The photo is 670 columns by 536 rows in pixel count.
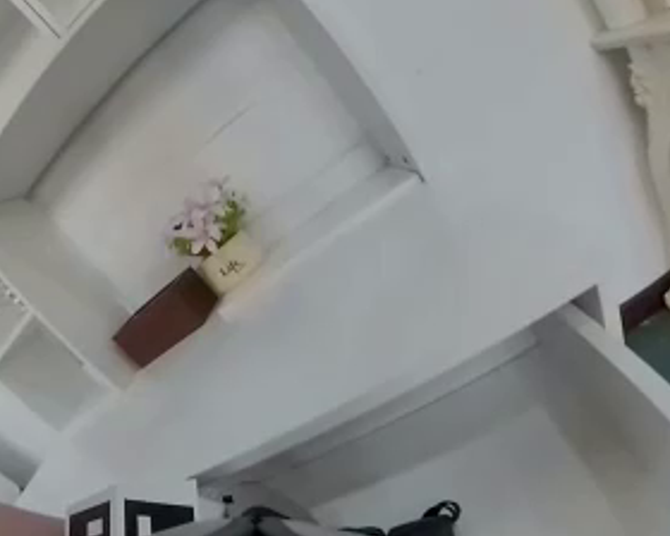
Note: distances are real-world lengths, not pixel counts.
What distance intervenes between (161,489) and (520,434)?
0.284m

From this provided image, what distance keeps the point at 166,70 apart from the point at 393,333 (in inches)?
27.81

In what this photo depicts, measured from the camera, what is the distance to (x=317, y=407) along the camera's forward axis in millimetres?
262

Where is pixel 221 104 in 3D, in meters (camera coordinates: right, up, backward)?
(-0.216, 0.339, -0.701)

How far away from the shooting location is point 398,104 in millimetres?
517

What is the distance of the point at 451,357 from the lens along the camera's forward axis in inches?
9.08

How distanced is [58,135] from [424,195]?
72.1 centimetres

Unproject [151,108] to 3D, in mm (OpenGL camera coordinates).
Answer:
(-362, 347, -685)

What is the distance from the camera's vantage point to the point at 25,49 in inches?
23.24

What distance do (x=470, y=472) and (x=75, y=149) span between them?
3.017 feet

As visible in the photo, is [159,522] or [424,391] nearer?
[159,522]

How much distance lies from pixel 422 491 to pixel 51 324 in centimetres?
69.6

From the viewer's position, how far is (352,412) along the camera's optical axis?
0.244 m

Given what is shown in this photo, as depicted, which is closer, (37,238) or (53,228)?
(37,238)

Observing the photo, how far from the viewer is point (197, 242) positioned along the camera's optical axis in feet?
1.952

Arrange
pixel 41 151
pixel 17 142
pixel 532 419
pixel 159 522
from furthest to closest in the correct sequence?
pixel 41 151 → pixel 17 142 → pixel 532 419 → pixel 159 522

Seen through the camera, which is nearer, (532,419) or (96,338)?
(532,419)

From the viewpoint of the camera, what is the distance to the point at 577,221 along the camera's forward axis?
0.278 metres

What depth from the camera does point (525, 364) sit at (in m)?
0.339

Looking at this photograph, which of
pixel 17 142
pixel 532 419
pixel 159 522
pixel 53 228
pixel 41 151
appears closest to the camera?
pixel 159 522

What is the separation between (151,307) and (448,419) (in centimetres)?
56.3

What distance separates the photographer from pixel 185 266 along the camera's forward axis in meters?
0.791

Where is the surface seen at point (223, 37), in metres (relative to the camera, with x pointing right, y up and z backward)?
(-0.199, 0.467, -0.662)
